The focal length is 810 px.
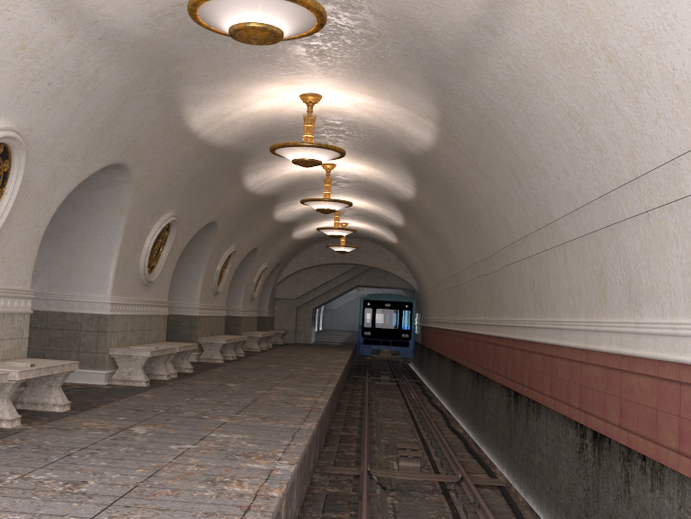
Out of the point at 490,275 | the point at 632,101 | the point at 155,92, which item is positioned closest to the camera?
the point at 632,101

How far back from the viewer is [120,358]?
1131 cm

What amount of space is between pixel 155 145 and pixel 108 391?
3.22 metres

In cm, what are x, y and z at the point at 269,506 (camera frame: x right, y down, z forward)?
(-45, 145, 478)

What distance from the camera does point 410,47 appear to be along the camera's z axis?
7.95 meters

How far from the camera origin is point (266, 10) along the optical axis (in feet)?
18.1

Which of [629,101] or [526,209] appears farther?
[526,209]

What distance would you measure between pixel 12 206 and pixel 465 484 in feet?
21.3

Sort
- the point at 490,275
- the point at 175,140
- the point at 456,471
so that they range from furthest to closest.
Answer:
the point at 490,275 → the point at 456,471 → the point at 175,140

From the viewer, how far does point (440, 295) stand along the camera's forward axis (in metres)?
22.1

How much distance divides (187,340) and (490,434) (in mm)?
6933

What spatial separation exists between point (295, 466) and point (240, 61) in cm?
482

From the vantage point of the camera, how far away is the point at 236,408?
9453mm

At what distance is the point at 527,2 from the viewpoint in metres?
5.62

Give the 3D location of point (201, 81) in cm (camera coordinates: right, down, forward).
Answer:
(-166, -205, 926)

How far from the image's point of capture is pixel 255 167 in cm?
1442

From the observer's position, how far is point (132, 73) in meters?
8.10

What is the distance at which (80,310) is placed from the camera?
36.9 feet

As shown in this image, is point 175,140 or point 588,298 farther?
point 175,140

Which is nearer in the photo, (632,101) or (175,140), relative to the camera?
(632,101)

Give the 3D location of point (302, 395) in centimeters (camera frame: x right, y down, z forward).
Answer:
(-61, 191, 1144)

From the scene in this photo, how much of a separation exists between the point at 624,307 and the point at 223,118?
635cm

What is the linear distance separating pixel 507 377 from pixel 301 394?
2.89m
